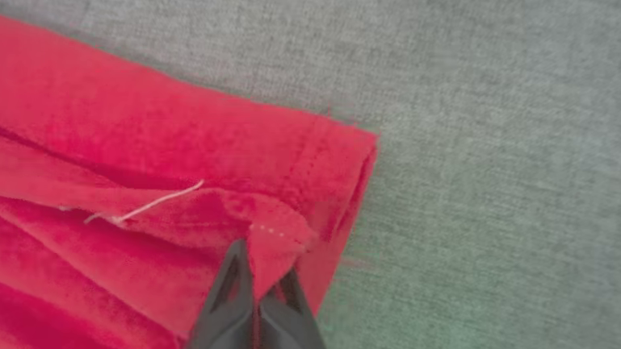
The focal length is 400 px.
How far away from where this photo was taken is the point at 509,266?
119 mm

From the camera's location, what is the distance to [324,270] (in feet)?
0.363

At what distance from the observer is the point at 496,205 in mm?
119

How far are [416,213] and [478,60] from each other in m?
0.047

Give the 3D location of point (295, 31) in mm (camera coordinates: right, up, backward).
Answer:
(-5, 44, -123)

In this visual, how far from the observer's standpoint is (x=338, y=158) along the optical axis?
0.347 ft

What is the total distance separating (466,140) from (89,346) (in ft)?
0.424

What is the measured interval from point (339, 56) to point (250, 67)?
0.027 metres

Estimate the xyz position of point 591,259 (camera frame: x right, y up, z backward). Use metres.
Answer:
(0.076, -0.023, -0.119)

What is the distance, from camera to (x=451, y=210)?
11.9 centimetres

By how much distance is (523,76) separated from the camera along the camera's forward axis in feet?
0.396

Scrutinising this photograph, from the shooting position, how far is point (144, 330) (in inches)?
4.36

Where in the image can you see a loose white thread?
(160, 200)

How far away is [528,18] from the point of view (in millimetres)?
121
